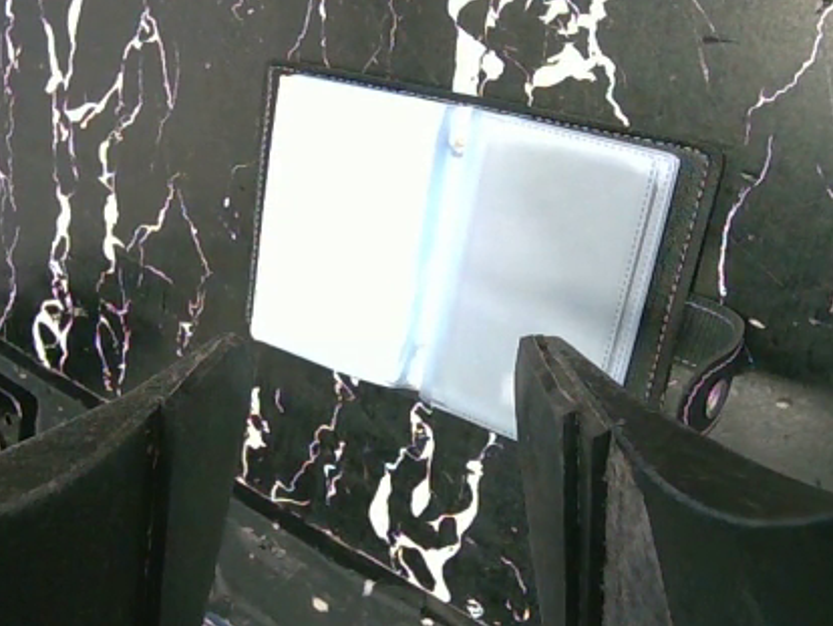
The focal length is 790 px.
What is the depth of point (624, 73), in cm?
22.3
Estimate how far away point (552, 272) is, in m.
0.238
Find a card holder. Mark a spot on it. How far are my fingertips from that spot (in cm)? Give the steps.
Where the fingertips would meet: pixel (380, 348), depth ≈ 14.9 cm
Card holder: pixel (437, 226), depth ≈ 25.5 cm
Forward = object depth − fingertip depth = 25.5 − 14.9 = 10.6 cm
Right of the fingertips ≈ 1.2 cm
Down from the fingertips ≈ -2.7 cm
Distance = √(forward² + right² + down²) = √(10.6² + 1.2² + (-2.7)²) = 11.0 cm
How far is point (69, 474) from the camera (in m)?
0.079
